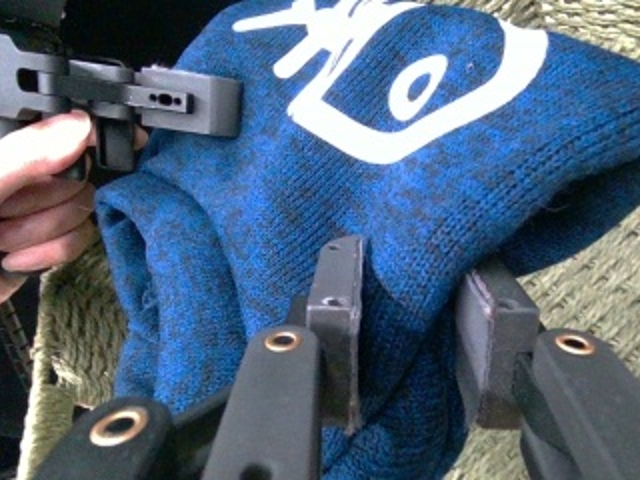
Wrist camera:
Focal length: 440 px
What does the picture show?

A blue knitted fabric item with a white printed design lies on a woven surface, with dark gripper jaws around part of it and a hand holding another gripper-like device at the left.

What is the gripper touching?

The gripper's jaws are around a fold of blue knitted fabric.

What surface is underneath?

A woven, straw-like surface

What depth would a depth sensor at the camera report for the garment at (357, 189), in centimeters? Return JSON.

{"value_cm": 11.2}

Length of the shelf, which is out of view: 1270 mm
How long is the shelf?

1270 mm

